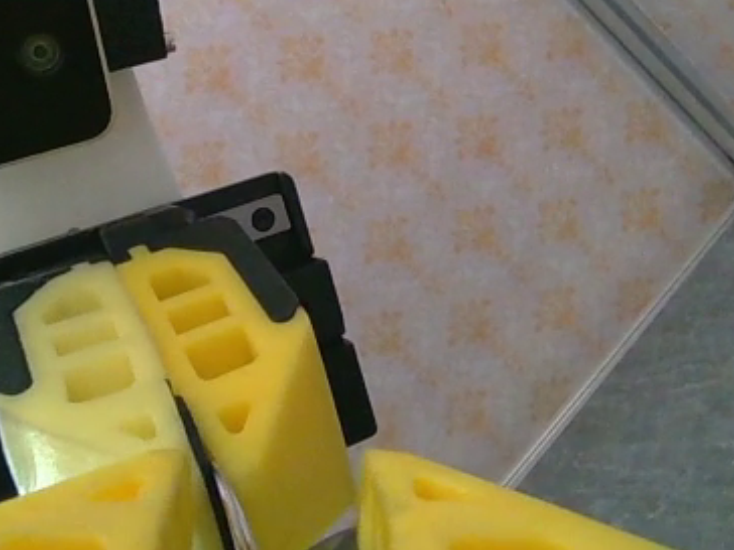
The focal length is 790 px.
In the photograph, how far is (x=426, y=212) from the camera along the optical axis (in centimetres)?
81.5

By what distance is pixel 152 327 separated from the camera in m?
0.14

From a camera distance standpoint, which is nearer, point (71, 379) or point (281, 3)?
point (71, 379)

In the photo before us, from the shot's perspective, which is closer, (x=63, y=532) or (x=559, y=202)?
(x=63, y=532)

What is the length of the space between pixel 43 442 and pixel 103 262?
0.161 feet

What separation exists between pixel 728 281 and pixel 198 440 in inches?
28.40

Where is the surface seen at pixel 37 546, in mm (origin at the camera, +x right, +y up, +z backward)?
(-30, -25, -71)

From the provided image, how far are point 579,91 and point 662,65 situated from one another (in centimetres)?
8.6

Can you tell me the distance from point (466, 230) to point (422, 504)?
75.8 cm

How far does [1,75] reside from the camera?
0.493 feet

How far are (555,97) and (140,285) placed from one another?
2.469 ft

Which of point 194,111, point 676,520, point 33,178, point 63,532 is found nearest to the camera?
point 63,532

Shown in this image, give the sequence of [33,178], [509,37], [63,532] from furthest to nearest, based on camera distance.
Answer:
[509,37] > [33,178] > [63,532]

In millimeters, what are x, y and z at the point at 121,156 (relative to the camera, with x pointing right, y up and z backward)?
(-56, 27, -174)

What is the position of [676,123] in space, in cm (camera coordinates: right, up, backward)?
(32.9, 16.3, -86.9)

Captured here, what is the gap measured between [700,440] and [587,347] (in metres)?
0.24

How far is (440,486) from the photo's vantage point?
84mm

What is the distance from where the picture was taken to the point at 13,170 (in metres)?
0.16

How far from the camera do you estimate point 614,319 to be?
878mm

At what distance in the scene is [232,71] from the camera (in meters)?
0.75

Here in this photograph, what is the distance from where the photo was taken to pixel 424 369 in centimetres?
83.4

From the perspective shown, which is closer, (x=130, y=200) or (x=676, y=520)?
(x=130, y=200)

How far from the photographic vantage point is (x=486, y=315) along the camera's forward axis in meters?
0.84
